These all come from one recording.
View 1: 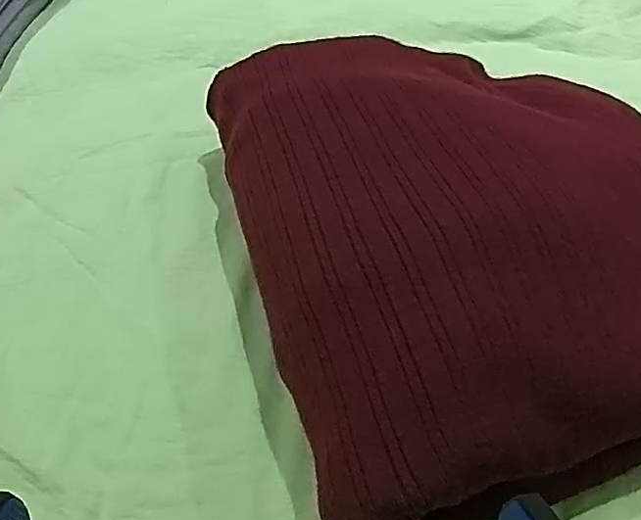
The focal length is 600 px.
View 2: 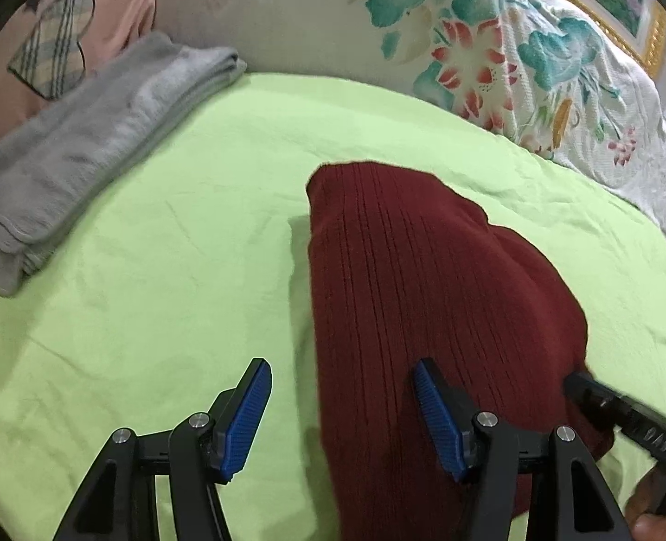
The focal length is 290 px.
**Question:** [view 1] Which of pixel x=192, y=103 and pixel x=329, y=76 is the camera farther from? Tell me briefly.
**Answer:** It's pixel x=192, y=103.

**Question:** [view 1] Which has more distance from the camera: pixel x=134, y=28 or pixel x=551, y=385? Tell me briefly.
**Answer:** It's pixel x=134, y=28.

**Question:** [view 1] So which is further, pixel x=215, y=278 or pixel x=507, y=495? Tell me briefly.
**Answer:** Pixel x=215, y=278 is more distant.

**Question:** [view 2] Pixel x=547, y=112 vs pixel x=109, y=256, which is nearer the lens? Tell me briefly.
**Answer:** Pixel x=109, y=256 is nearer.

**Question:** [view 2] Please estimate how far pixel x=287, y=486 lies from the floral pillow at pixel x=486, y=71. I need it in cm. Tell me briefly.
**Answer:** Around 61.5 centimetres.

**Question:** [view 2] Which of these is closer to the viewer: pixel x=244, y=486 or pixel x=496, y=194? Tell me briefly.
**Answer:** Pixel x=244, y=486 is closest.

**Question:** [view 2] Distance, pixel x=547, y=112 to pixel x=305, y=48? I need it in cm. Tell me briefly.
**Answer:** Just about 47.7 centimetres.

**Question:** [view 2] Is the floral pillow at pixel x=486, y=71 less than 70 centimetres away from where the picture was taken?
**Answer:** Yes

